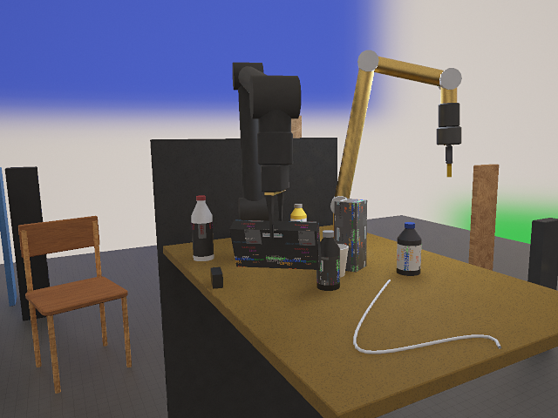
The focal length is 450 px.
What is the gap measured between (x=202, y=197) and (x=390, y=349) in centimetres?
82.5

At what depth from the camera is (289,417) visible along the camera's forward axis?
2.077 metres

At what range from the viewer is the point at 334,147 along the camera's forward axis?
1.980 meters

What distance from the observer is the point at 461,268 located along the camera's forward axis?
1309 mm

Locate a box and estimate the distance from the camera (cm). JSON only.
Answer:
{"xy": [351, 231], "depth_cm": 129.1}

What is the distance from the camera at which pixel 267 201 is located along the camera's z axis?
90.0 centimetres

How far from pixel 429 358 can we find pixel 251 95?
60.5 cm

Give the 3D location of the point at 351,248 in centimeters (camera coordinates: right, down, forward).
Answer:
(21.0, 11.5, 129.9)

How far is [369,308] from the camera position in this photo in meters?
1.017

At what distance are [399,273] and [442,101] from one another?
21.17 inches

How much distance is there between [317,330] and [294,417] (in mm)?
1362

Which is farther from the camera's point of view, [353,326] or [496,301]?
[496,301]

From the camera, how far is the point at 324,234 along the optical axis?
1152 mm

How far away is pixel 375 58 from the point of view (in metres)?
1.335

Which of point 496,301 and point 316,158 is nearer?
point 496,301

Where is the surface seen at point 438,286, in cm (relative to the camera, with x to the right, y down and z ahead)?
(41.6, 20.4, 116.0)

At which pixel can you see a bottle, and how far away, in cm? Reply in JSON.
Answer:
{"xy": [409, 251], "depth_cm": 124.5}

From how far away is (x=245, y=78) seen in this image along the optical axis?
1227 mm

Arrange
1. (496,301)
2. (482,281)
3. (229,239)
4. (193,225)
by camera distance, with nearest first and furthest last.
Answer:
(496,301) < (482,281) < (193,225) < (229,239)
